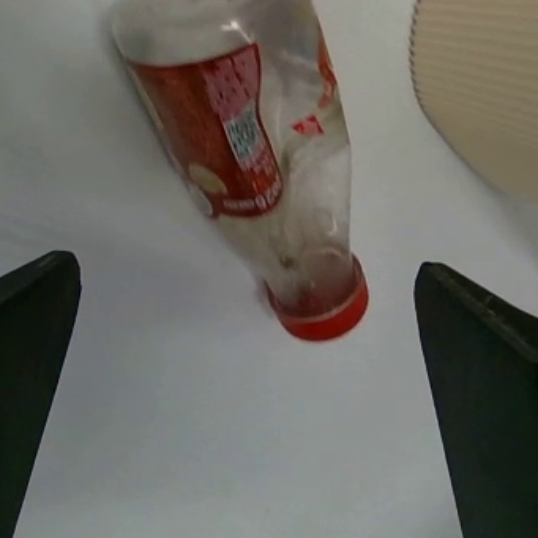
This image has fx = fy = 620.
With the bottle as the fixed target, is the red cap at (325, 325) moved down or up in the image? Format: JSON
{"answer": "up"}
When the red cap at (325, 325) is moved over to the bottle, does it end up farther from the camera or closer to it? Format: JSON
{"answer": "closer"}
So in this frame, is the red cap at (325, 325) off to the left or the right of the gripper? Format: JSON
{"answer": "right"}
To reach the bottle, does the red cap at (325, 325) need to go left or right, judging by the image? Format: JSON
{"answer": "left"}
